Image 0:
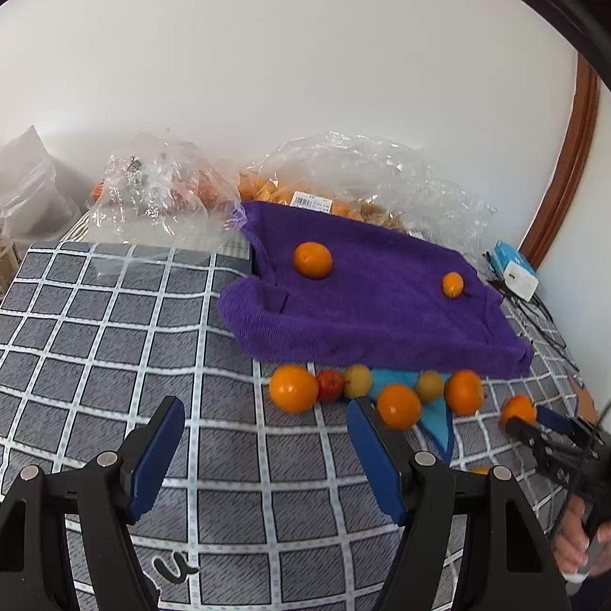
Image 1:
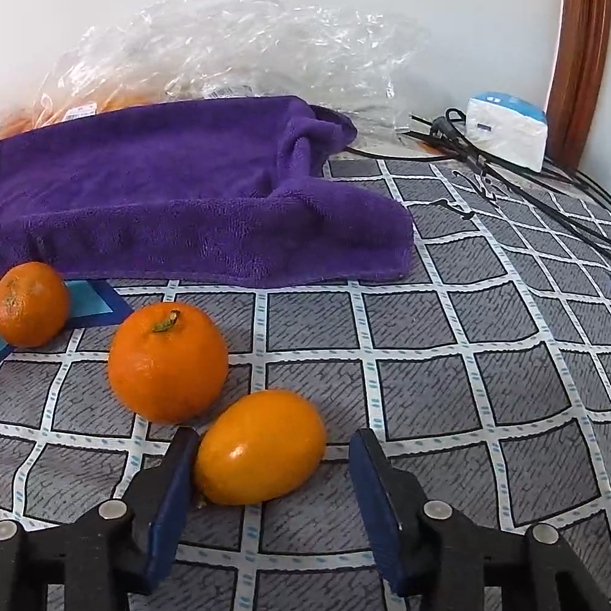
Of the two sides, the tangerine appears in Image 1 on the left.
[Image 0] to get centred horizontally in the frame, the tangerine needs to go left.
